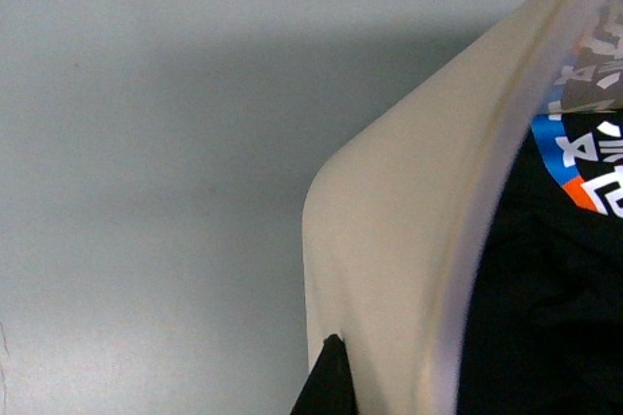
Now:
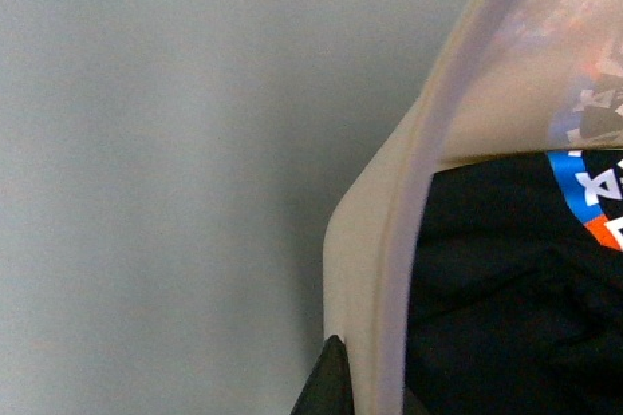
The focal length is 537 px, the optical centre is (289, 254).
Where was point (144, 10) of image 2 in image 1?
out of view
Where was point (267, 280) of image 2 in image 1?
[227, 88]
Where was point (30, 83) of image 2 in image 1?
out of view
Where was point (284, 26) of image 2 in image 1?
out of view
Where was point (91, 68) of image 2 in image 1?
out of view
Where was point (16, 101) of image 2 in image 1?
out of view
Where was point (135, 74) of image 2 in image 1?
out of view
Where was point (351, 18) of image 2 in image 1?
out of view
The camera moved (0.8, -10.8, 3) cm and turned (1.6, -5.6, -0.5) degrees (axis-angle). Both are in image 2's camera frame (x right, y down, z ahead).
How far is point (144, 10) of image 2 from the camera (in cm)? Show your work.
Same point in image 1: out of view, so can't triangulate
Depth ~ 30.9 cm
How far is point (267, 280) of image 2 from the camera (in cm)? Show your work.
Same point in image 1: (227, 88)
Lens distortion: small
Without the rotation = (227, 88) rotated by (-1.6, 5.6, 0.5) degrees = (281, 105)
Shift in y = 105 - 280 = -175 px
Pixels from centre = 105 - 254 = -149 px
Depth = (focal length * move down - pixels from centre * move ahead) / shift = (537 * (-10.8) - (-149) * 3) / (-175) = (-5799.6 - (-447)) / (-175) = -5352.6 / (-175) = 30.6 cm
